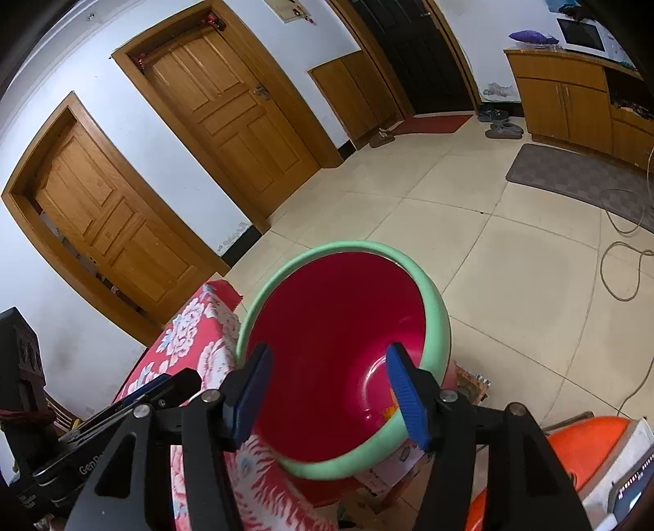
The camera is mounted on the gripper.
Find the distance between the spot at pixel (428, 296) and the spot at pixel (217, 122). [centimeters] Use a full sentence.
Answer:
Between the spot at pixel (428, 296) and the spot at pixel (217, 122), the distance is 210.6 cm.
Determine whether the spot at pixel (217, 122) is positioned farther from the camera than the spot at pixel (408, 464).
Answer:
Yes.
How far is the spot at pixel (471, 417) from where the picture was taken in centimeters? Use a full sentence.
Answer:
Measured from the camera, the spot at pixel (471, 417) is 6.4 cm away.
